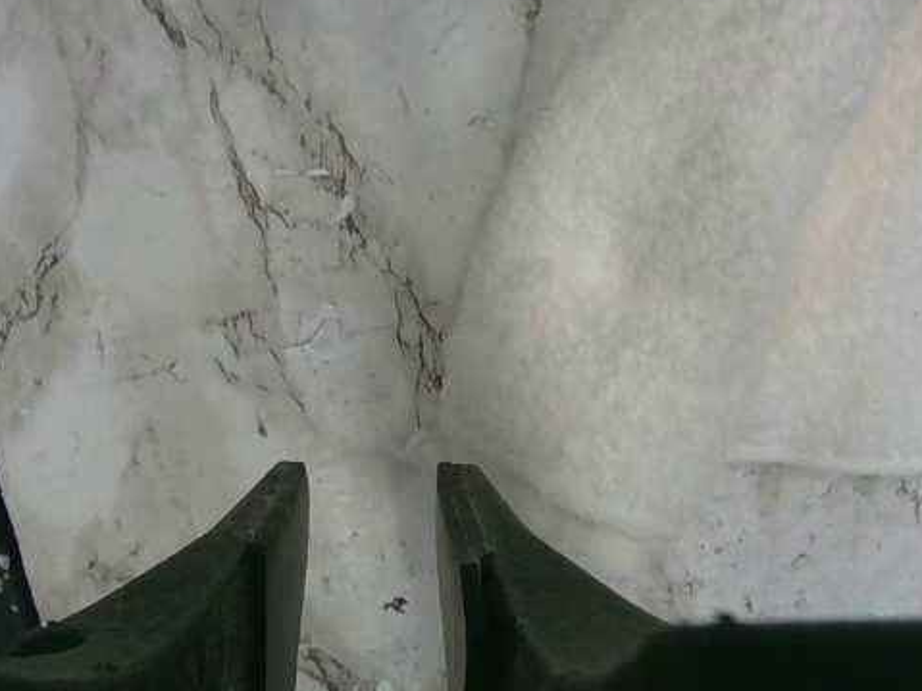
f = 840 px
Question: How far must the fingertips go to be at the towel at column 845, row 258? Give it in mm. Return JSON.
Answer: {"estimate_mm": 111}

